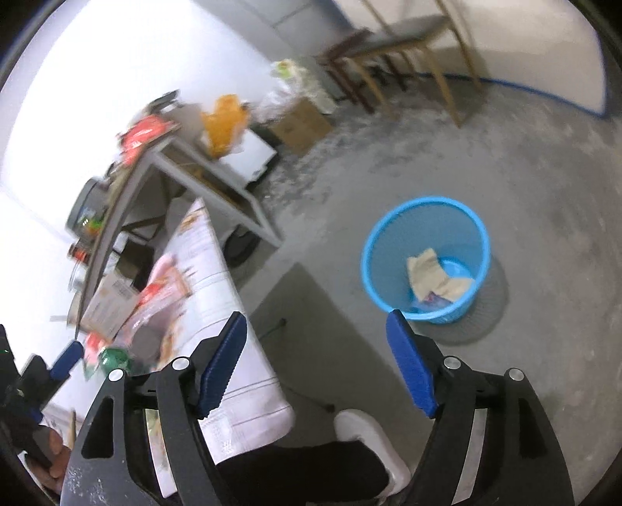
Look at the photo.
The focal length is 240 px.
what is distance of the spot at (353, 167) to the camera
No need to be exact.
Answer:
105cm
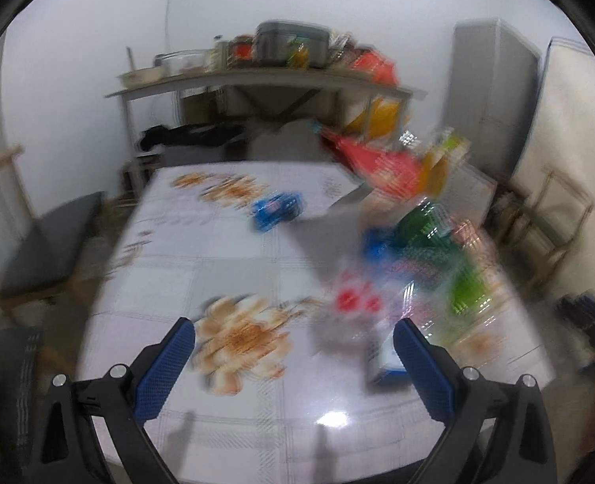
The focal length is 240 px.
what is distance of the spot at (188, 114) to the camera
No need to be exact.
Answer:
140cm
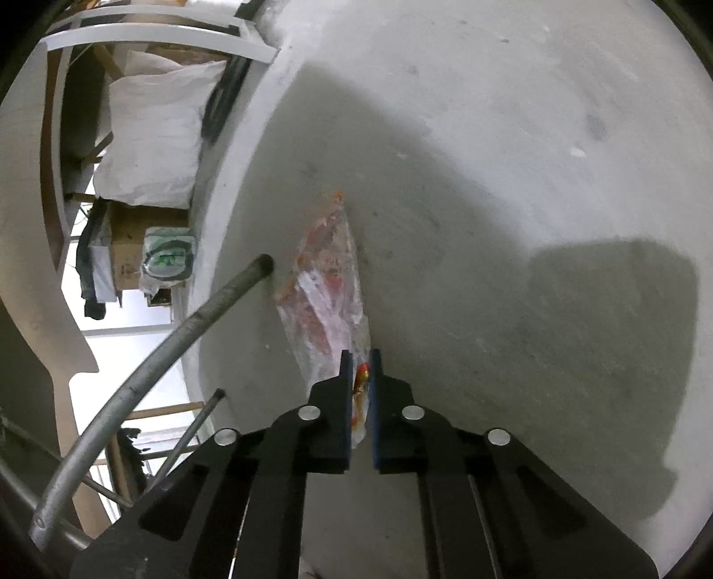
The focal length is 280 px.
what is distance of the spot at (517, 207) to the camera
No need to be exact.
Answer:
11cm
